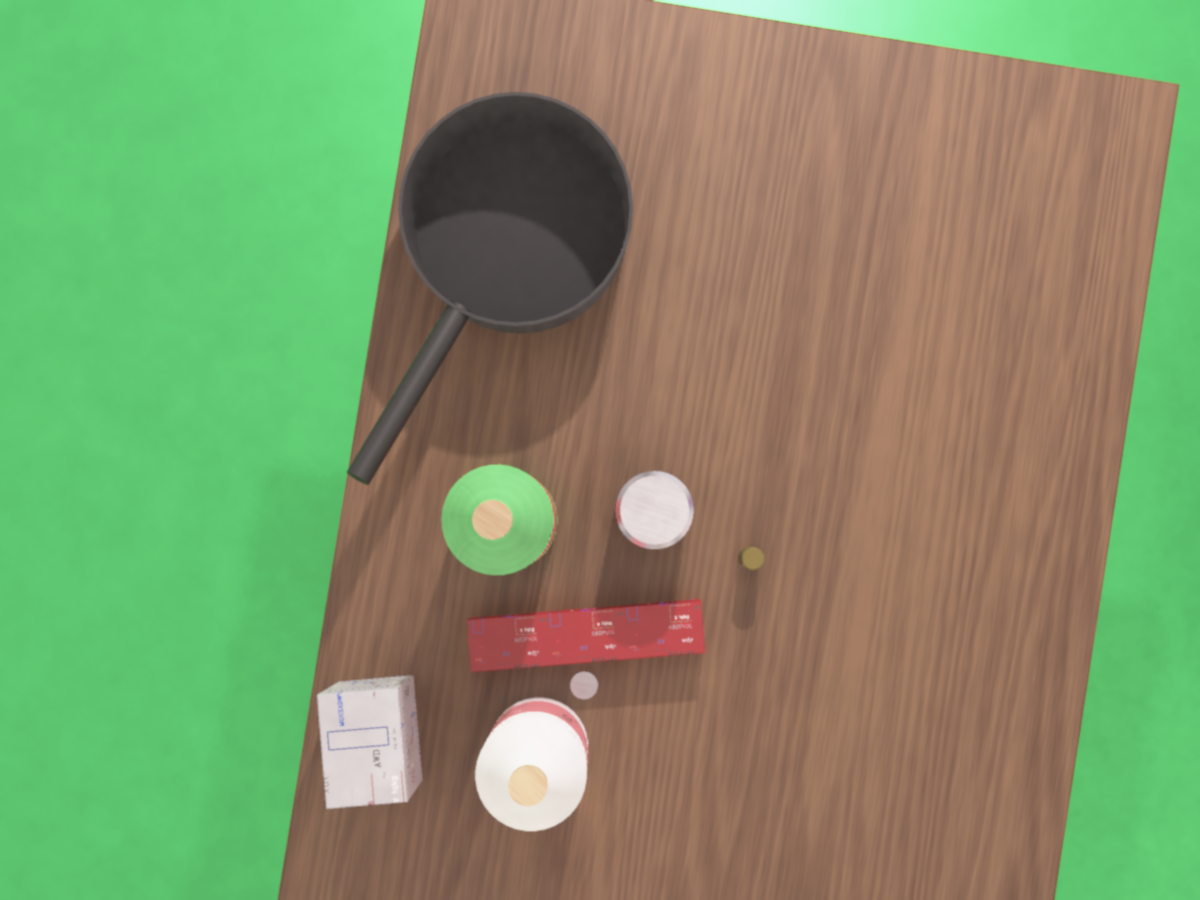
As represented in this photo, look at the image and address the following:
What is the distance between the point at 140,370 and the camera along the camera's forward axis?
9.424 ft

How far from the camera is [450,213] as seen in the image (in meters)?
2.06

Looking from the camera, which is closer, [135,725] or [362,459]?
[362,459]

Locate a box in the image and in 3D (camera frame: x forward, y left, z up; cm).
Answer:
[369, 741], at (189.2, 19.0, -24.0)

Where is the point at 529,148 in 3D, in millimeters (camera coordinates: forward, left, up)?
(2066, 63, 271)

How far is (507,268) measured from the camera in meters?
2.06

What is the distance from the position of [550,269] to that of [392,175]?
0.86 m

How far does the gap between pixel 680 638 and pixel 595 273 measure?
336 millimetres

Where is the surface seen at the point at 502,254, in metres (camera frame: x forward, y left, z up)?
(2.063, 0.088, 0.176)

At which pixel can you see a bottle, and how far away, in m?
(498, 520), 1.749 m

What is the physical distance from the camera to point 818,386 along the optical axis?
206.3 centimetres

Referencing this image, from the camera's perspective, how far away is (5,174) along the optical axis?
9.450ft

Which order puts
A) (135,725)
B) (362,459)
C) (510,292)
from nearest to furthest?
(362,459) → (510,292) → (135,725)

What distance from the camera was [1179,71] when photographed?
2884 millimetres

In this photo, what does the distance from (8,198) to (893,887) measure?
1.48 meters

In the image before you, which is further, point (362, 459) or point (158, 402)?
point (158, 402)

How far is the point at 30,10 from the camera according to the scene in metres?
2.89

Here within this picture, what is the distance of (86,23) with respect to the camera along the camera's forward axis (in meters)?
2.89

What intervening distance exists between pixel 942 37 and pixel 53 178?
113.0 centimetres
